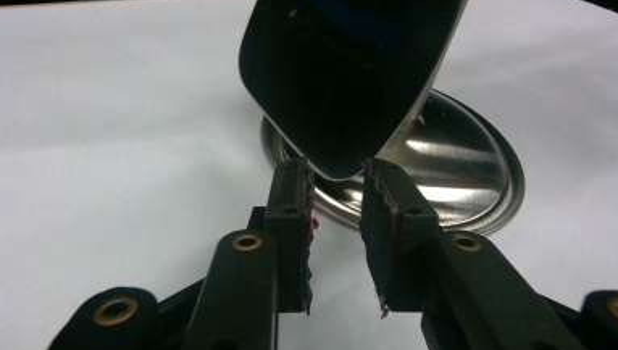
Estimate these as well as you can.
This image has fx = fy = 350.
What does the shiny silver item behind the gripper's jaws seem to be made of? It seems to be made of polished metal.
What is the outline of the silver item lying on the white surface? It has a round outline that looks oval from this angle.
Is the point at (454, 131) out past 0.44 metres from the camera? No
Tell me how far into the scene the point at (541, 131) sits, measured from the camera. Around 0.240 metres
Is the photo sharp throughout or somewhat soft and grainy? Somewhat soft and grainy
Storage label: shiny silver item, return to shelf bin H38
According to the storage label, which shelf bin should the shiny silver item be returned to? It should be returned to shelf bin H38.
Work out how far the point at (91, 245) is from the camera's viewpoint. Around 0.135 metres
distance camera the spot at (459, 168) Around 0.188 metres
